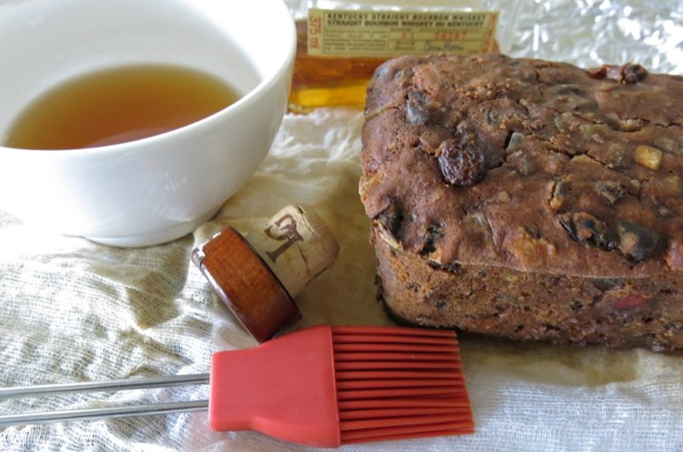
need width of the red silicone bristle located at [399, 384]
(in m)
I'd say 0.032 meters.
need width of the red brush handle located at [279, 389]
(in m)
I'd say 0.034 meters.
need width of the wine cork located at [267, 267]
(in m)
I'd say 0.033 meters.
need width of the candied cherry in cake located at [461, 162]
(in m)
I'd say 0.014 meters.
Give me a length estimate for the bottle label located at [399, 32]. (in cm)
It's 7.2 centimeters long.
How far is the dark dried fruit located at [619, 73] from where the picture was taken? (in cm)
Approximately 28.5 centimeters.
